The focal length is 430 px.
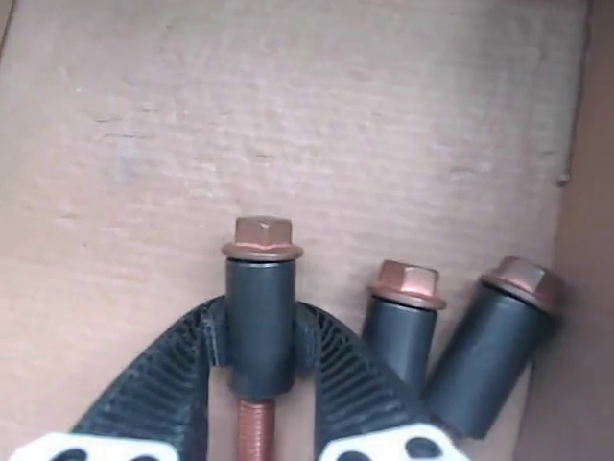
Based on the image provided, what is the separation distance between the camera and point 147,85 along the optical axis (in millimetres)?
140

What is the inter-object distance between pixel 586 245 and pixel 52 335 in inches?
6.08

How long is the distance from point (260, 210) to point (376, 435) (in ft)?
0.242

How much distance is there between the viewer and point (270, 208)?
0.132 meters

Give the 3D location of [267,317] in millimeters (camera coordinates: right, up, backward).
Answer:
(-8, -23, -107)

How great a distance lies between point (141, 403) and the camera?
84 mm

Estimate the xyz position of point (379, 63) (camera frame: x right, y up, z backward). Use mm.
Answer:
(24, 48, -132)

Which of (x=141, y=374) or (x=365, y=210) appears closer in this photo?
(x=141, y=374)

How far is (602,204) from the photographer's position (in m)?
0.102

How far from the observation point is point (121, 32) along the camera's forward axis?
14.3cm

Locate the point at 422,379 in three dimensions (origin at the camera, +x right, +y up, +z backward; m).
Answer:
(0.032, -0.041, -0.116)

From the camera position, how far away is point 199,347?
3.96 inches

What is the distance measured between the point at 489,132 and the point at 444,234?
0.033m

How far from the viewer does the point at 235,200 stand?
134 mm

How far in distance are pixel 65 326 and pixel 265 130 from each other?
0.288 feet

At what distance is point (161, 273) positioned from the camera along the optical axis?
0.134 m

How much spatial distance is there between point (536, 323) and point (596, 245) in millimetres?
24

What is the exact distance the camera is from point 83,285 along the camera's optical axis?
138mm

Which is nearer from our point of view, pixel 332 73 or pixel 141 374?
pixel 141 374

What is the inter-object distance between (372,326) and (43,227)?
0.109m

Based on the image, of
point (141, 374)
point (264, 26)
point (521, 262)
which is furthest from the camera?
point (264, 26)

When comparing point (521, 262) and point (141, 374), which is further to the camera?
point (521, 262)

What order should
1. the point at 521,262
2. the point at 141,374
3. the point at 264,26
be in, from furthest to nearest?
1. the point at 264,26
2. the point at 521,262
3. the point at 141,374
